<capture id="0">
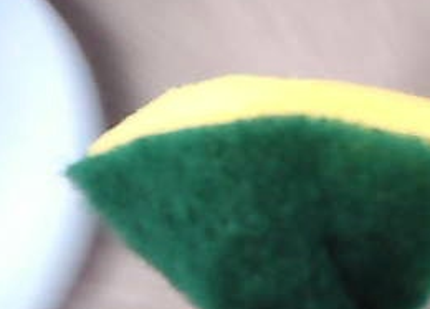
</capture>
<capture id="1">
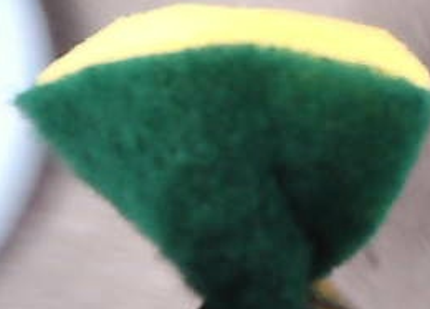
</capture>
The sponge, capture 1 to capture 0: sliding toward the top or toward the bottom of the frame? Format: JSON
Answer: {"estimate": "toward the bottom"}
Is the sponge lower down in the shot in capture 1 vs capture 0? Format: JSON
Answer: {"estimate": "no"}
